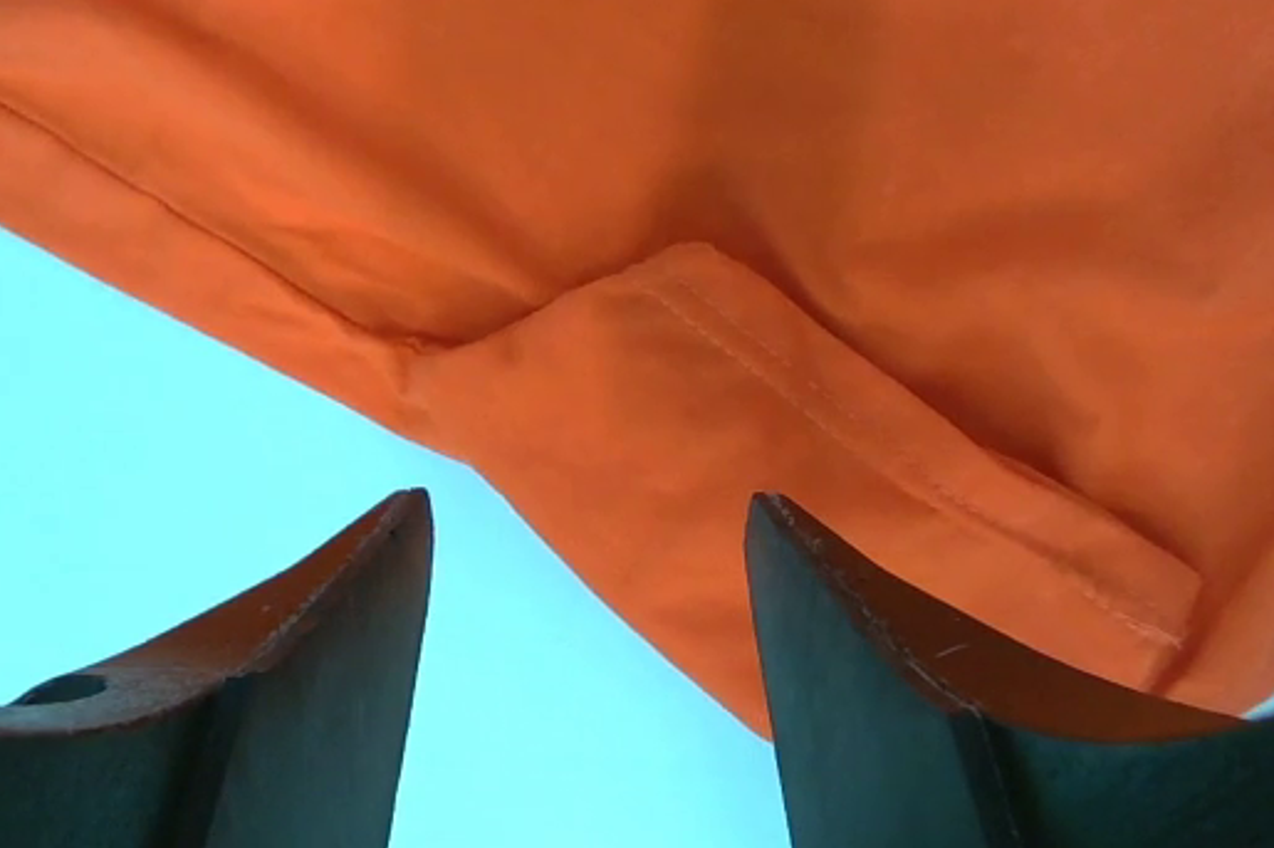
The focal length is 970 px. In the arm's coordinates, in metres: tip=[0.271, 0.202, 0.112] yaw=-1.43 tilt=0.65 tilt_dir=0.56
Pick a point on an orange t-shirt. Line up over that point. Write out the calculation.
Orange t-shirt: at (733, 124)
Spot straight below the gripper: (699, 369)
Gap right in the picture ≈ 0.005 m
Gap up in the picture ≈ 0.055 m
Picture right, in the arm's axes = (cos(yaw), sin(yaw)) = (cos(-1.43), sin(-1.43)) = (0.140, -0.990)
Picture up, in the arm's axes = (-sin(yaw), cos(yaw)) = (0.990, 0.140)
Move = gap right × picture right + gap up × picture up = 0.005 × (0.140, -0.990) + 0.055 × (0.990, 0.140) = (0.055, 0.003) m
New position = tip + move = (0.271, 0.202) + (0.055, 0.003) = (0.326, 0.205) m
Length of the move = √(0.055² + 0.003²) = 0.055 m
Lined up to begin with (within 0.02 m)? 0.055 ≥ 0.02, so no
